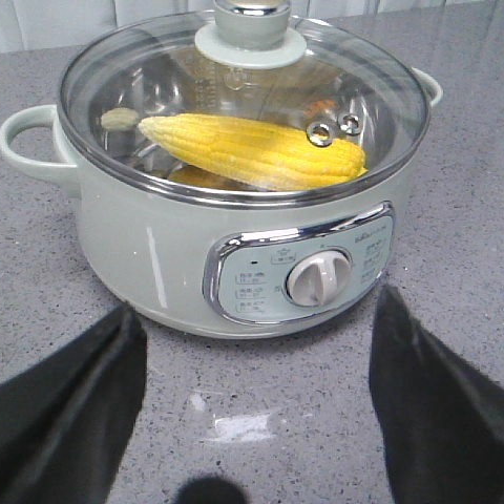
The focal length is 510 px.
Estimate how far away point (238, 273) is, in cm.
28.1
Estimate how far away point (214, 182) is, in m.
0.388
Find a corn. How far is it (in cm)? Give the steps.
Pixel: (254, 152)
Opposite edges: (244, 183), (257, 121)
Span in the image = √((257 - 244)² + (183 - 121)²) = 63 px
Real span ≈ 5.0 cm
Depth = focal length · real span / span in the image = 510 · 5.0 / 63 = 40.5 cm
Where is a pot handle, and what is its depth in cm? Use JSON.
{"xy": [63, 173], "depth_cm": 29.6}
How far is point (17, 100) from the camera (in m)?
0.564
